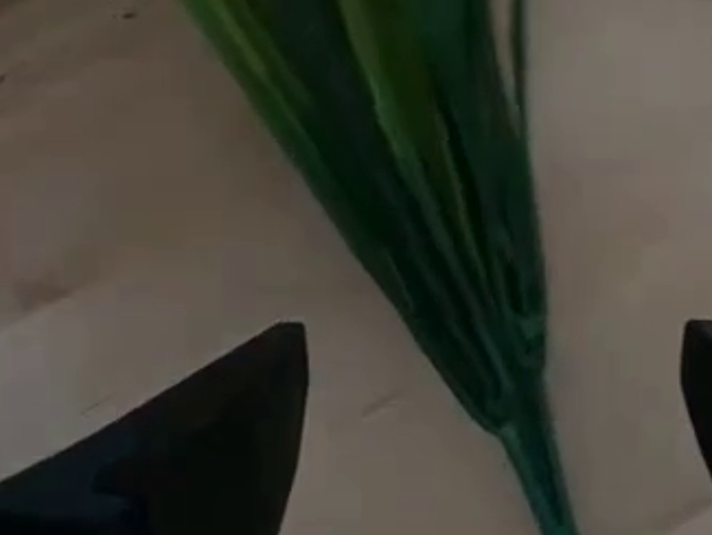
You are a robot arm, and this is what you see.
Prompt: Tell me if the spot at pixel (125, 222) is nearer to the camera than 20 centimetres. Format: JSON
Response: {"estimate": true}

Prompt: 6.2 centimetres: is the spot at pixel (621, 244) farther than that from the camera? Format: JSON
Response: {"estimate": true}

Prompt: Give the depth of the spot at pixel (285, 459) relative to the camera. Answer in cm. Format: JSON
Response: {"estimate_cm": 10.0}

